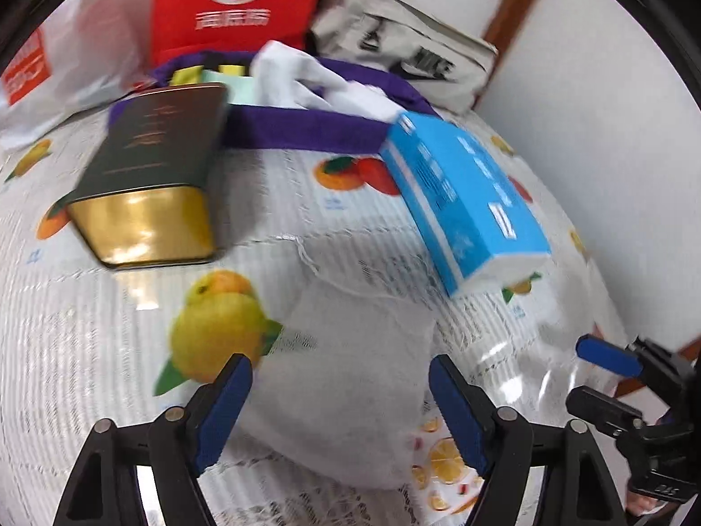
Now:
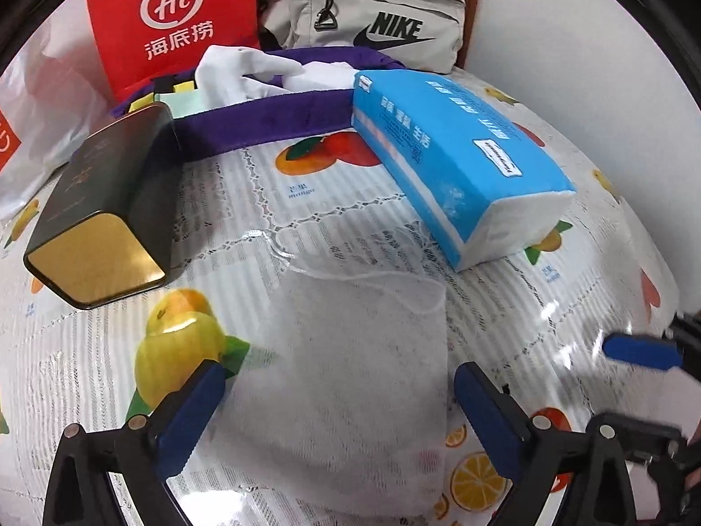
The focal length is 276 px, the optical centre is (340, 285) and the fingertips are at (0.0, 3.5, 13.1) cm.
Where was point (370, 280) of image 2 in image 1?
[380, 300]
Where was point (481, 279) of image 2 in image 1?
[467, 307]
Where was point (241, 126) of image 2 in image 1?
[290, 130]
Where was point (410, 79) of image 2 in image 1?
[446, 133]
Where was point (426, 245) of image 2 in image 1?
[430, 274]
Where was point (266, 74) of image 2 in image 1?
[315, 83]
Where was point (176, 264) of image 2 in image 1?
[219, 246]
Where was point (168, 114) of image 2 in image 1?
[225, 98]
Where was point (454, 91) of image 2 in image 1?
[477, 152]
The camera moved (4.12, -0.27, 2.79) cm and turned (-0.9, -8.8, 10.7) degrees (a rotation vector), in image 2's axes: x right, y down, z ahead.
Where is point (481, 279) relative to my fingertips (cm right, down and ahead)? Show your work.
In image 1: (467, 307)
Lens distortion: small
With the camera's turn undone = (467, 307) rotated by (0.9, 8.8, -10.7) degrees = (524, 274)
Shift in x = 524 - 481 = 43 px
Pixels from centre = 524 - 340 = 184 px
Depth = (focal length * move right - pixels from centre * move ahead) / shift = (276 * 4.12 - 184 * 2.79) / 43 = (1137.12 - 513.36) / 43 = 623.76 / 43 = 14.5 cm
Right of the camera: about 8.1 cm
Down from the camera: about -0.3 cm
From the fingertips = (right, down, depth) - fingertips = (8.1, -0.3, 14.5) - (0.0, 3.5, 13.1) = (8.1, -3.8, 1.4) cm
Would closing now pinch that exact spot? no
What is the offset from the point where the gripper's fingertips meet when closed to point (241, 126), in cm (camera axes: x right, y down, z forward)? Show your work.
In image 1: (290, 130)
Lens distortion: too large to triangulate
Depth by eye: about 17.9 cm
Right of the camera: about -7.7 cm
Down from the camera: about -12.3 cm
From the fingertips = (right, down, depth) - fingertips = (-7.7, -12.3, 17.9) - (0.0, 3.5, 13.1) = (-7.7, -15.8, 4.8) cm
Would closing now pinch that exact spot? no
